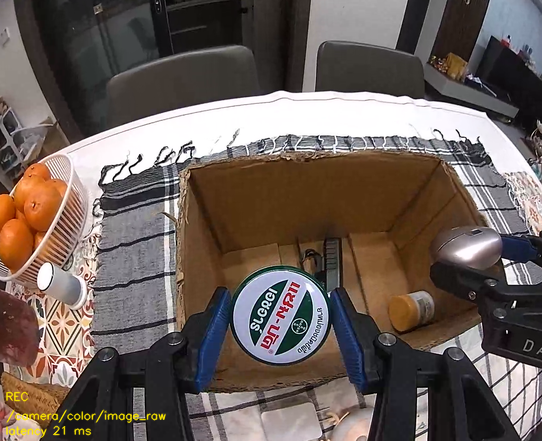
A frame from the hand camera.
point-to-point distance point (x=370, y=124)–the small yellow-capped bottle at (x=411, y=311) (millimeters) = 384
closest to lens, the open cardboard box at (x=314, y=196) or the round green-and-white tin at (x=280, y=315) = round green-and-white tin
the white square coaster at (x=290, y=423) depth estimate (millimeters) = 171
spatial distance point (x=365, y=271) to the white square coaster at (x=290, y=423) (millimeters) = 191
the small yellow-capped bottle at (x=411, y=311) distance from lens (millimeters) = 207
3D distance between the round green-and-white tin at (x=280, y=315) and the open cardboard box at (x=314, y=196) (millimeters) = 132
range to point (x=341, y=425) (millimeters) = 170
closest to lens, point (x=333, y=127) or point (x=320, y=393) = point (x=320, y=393)
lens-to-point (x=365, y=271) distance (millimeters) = 269
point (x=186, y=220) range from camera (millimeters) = 148
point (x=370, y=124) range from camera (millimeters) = 447
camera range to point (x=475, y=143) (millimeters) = 445
